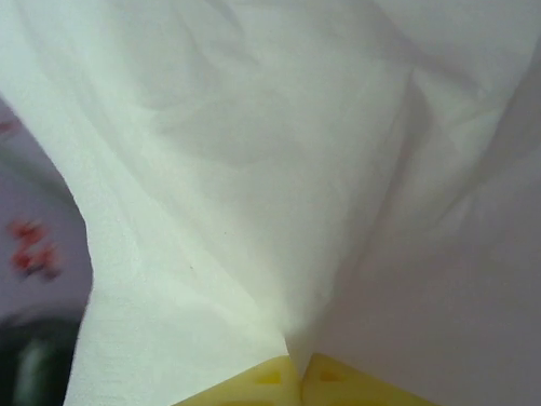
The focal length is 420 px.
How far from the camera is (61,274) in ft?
2.903

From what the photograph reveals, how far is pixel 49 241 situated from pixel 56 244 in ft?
0.053

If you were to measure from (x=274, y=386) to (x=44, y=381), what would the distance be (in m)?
0.260

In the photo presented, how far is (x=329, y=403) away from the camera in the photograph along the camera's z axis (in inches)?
2.72

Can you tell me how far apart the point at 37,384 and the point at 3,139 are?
0.708 metres

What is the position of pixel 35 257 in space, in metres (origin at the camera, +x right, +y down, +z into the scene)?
(-0.470, 0.109, 0.858)

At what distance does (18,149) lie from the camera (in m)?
0.848

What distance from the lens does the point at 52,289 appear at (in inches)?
33.97

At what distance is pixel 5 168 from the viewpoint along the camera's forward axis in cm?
86.4

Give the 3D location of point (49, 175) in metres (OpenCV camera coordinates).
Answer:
(-0.458, -0.057, 0.893)

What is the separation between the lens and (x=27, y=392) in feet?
0.893

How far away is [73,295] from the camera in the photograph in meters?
0.891

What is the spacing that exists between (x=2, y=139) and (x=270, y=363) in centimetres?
92.1

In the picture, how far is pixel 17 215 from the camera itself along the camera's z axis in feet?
2.819

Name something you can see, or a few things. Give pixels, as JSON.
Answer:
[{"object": "large white napkin", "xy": [300, 146]}]
